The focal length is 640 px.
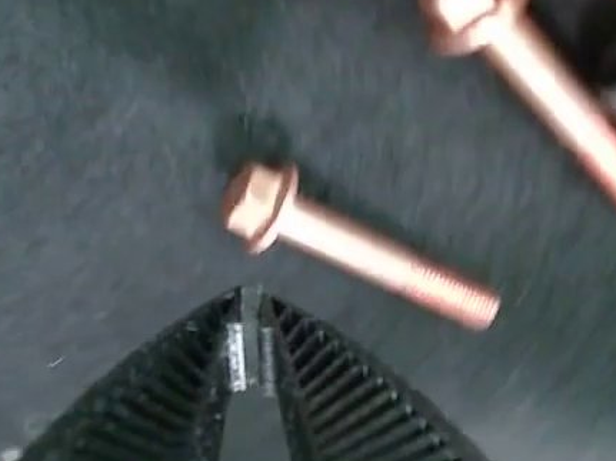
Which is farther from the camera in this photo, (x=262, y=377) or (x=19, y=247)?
(x=19, y=247)

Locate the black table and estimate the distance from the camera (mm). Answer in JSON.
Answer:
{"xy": [42, 100], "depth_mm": 157}

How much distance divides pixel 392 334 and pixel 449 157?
56mm

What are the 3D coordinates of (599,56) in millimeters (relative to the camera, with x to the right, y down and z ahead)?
(58, -35, 128)

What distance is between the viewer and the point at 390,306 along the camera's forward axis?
0.172 metres

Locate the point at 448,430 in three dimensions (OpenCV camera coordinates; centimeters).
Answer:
(2.0, 2.8, 9.2)

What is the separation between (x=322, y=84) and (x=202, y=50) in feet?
0.090

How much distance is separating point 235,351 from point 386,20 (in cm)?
7.3

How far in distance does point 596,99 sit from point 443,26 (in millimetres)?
37

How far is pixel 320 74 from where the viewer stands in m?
0.141

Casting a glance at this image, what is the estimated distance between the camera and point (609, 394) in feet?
0.572

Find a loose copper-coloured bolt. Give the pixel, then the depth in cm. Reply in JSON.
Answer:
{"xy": [355, 251], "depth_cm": 16.1}

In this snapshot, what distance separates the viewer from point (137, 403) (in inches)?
3.76

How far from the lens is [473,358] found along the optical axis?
0.580 ft

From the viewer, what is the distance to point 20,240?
0.600 feet

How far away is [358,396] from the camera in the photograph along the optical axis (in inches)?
3.90

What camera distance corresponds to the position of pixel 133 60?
14.7cm
